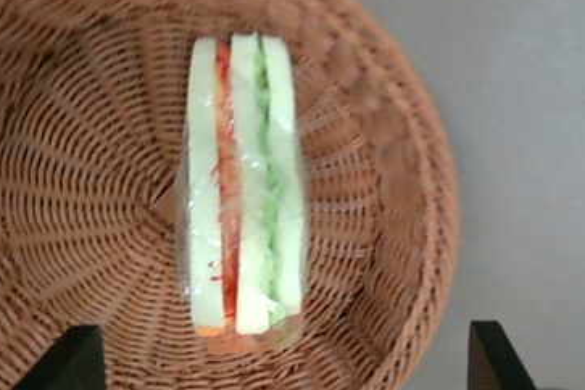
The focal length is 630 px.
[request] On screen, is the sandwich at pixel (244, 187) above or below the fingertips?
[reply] The sandwich at pixel (244, 187) appears above the fingertips in the image.
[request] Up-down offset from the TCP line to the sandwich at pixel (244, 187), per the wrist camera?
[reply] The sandwich at pixel (244, 187) is 0.9 cm up.
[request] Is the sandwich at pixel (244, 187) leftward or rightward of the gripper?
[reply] Left, that's it.
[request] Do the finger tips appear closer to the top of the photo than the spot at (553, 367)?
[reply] Yes.
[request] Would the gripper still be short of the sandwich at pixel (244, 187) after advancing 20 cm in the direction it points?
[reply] no
